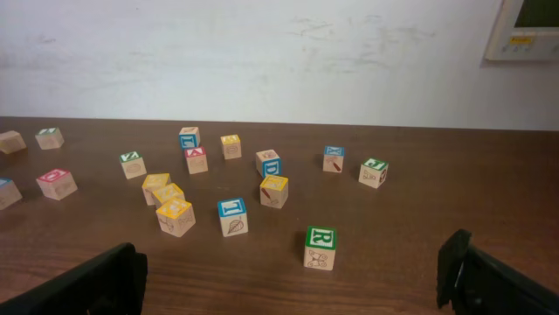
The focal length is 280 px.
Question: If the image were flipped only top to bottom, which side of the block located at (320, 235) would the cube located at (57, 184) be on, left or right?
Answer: Left

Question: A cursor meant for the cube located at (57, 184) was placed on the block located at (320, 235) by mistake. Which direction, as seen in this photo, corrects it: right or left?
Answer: Left

